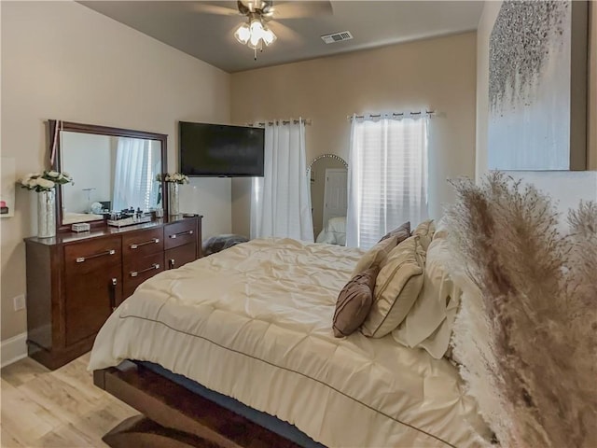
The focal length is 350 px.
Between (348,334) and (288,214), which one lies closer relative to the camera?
(348,334)

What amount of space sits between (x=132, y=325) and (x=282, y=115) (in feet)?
11.1

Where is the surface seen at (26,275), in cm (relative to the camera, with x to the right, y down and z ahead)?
(-213, 41, 276)

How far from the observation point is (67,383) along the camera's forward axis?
244 cm

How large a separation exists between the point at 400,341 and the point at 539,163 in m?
0.80

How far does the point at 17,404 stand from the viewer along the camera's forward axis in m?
2.20

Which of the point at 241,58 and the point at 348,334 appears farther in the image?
the point at 241,58

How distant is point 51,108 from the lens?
286 centimetres

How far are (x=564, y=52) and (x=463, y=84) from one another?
299 cm

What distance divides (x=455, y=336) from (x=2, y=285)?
3206mm

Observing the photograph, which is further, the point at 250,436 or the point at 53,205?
the point at 53,205

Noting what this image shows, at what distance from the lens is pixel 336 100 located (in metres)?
4.21

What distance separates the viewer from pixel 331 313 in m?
1.70

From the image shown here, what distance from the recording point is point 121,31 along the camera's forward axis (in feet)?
11.2

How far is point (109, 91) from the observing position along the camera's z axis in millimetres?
3320

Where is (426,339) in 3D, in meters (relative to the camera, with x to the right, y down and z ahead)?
(0.49, 0.44, 1.35)

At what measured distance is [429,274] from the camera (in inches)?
56.9

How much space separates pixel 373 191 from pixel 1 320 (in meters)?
3.53

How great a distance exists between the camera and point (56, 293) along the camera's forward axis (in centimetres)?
259

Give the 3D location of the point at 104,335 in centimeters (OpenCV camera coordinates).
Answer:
(-108, 62, 197)

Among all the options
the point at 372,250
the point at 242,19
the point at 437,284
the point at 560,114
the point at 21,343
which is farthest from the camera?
the point at 242,19

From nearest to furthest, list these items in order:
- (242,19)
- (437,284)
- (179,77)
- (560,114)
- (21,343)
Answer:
(560,114)
(437,284)
(21,343)
(242,19)
(179,77)

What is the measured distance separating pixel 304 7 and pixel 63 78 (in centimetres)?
211
